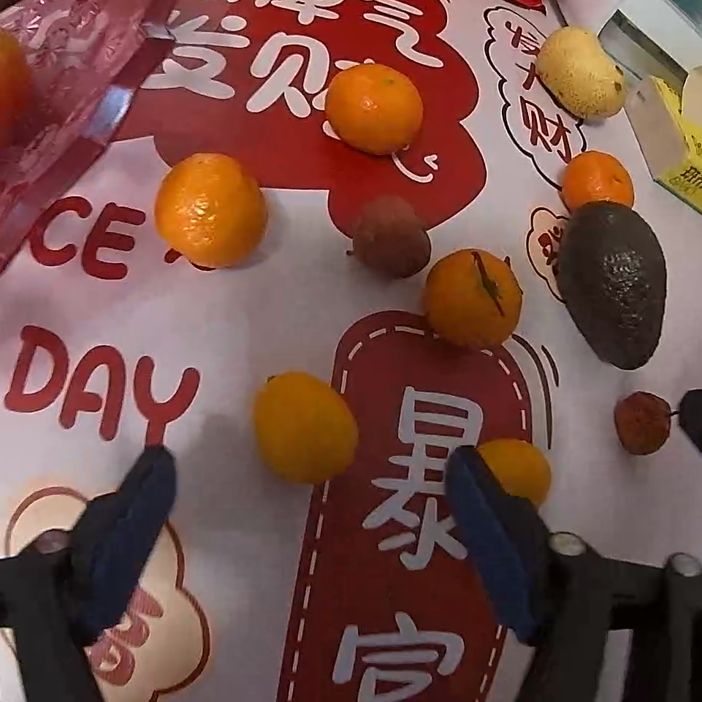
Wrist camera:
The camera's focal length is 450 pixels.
**Jaw opening for the brown wrinkled fruit seen at (391, 242)?**
28 mm.

**If I'm looking through this camera, how far away is the avocado seen at (611, 275)?**
164 mm.

**Calculate the distance from the brown wrinkled fruit seen at (391, 242) to the avocado seen at (611, 275).**
104 mm.

